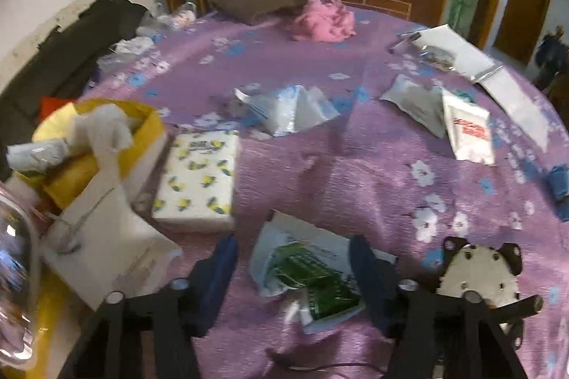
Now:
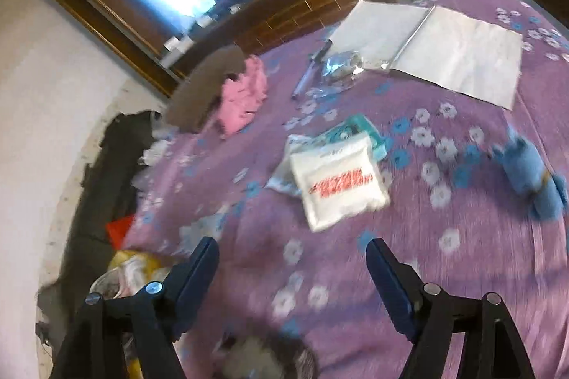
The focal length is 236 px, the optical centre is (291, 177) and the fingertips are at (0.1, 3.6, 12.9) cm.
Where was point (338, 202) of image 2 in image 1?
[470, 144]
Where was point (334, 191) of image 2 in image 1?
[470, 133]
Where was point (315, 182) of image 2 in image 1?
[459, 118]
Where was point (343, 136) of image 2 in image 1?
[466, 101]
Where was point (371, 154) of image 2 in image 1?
[487, 124]
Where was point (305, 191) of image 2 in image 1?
[450, 120]
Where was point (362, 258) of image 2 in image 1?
[487, 198]
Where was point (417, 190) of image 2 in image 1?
[507, 166]
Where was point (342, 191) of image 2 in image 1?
[475, 137]
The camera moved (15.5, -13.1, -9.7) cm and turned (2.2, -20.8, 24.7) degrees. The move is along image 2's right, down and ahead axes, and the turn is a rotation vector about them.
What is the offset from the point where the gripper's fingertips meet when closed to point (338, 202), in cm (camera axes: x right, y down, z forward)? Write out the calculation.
Match in image 1: (470, 144)
Lens distortion: too large to triangulate
Depth ~ 20.8 cm
Right of the camera = (x - centre x) * depth / focal length = (338 - 291) * 20.8 / 236 = 4.1 cm
Down from the camera = (y - centre y) * depth / focal length = (202 - 177) * 20.8 / 236 = 2.2 cm
Offset = (right, down, depth) - fingertips = (4.1, 2.2, 20.8) - (0.1, 3.6, 12.9) = (4.0, -1.4, 7.9) cm
Would the fingertips close on that exact spot? no
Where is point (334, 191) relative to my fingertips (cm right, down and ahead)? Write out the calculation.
Match in image 1: (470, 133)
Lens distortion: too large to triangulate
Depth ~ 20.9 cm
Right of the camera = (x - centre x) * depth / focal length = (334 - 291) * 20.9 / 236 = 3.8 cm
Down from the camera = (y - centre y) * depth / focal length = (191 - 177) * 20.9 / 236 = 1.2 cm
Offset = (right, down, depth) - fingertips = (3.8, 1.2, 20.9) - (0.1, 3.6, 12.9) = (3.7, -2.4, 8.0) cm
Would the fingertips close on that exact spot? no
